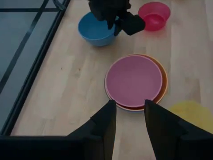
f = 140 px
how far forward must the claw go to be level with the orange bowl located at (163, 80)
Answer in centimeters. Roughly 25.8 centimeters ahead of the tips.
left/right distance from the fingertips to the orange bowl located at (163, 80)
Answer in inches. About 4.2 inches right.
